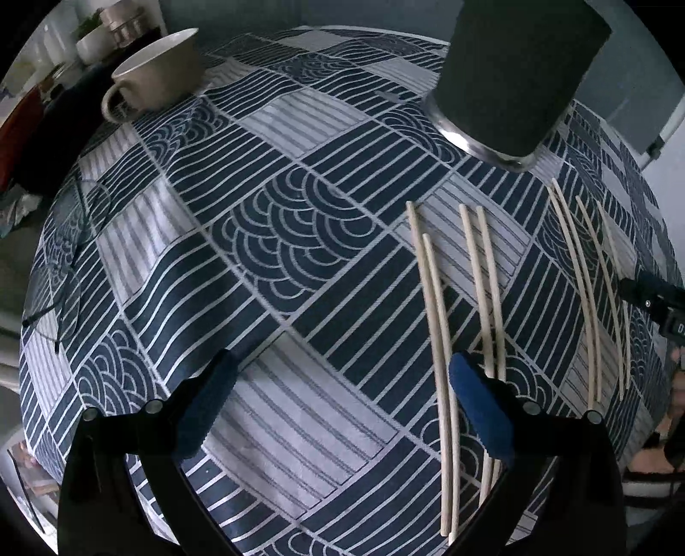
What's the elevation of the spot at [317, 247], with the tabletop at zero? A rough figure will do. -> 0 cm
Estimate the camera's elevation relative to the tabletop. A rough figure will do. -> 12 cm
